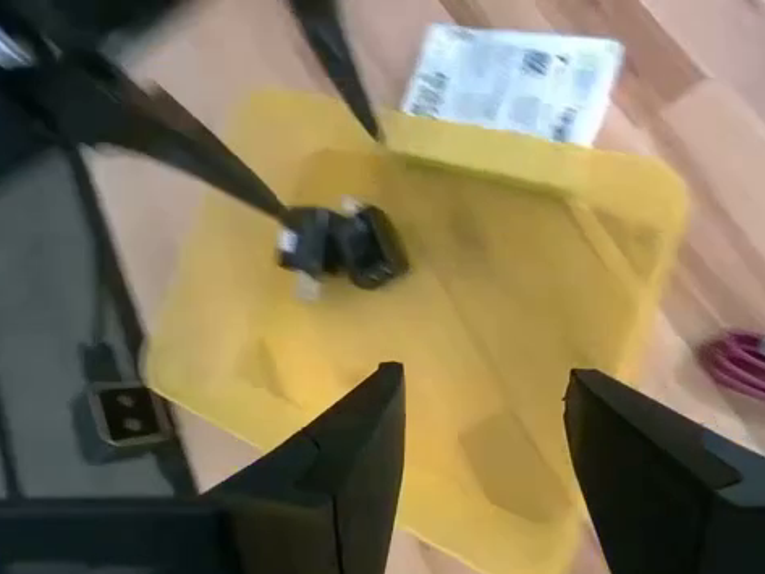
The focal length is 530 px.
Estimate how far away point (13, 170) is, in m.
0.171
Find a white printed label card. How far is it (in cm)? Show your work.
Position in the image: (502, 80)
Edge pixels: (418, 59), (608, 95)
Apparent size = sqrt((608 - 418)^2 + (95 - 59)^2) = 193 px
Actual size: about 11.9 cm
Depth = focal length * actual size / apparent size = 530 * 11.9 / 193 = 32.7 cm
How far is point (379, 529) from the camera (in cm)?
8.0
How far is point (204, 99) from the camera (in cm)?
41.6
